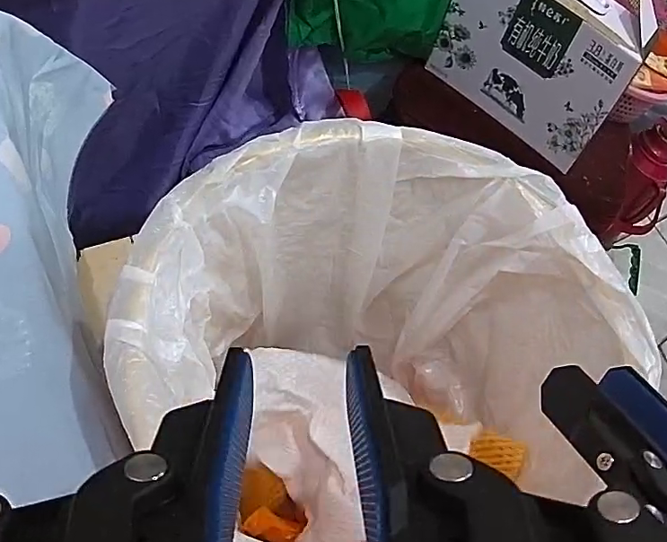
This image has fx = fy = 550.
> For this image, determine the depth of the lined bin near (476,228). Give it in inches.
12.4
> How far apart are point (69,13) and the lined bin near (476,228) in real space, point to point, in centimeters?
50.9
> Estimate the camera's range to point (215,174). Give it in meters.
0.250
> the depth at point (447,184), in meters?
0.311
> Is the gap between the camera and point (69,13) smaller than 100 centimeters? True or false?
true
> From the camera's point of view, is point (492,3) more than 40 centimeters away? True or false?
true
